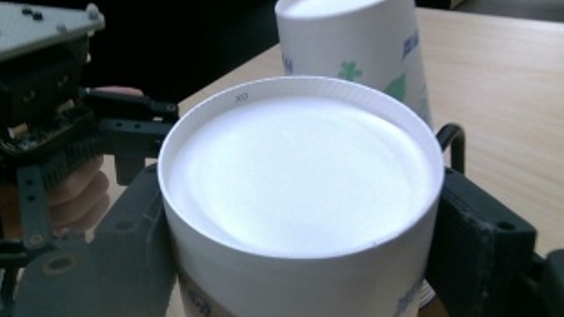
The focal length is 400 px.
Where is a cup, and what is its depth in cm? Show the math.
Pixel: (301, 166)
Edges: (170, 228), (432, 228)
Apparent size = 432 − 170 = 262 px
Actual size ≈ 4.8 cm
Distance = focal length × actual size / apparent size = 400 × 4.8 / 262 = 7.3 cm
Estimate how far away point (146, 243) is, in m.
0.07
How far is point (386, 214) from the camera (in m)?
0.07
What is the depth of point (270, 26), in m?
0.93
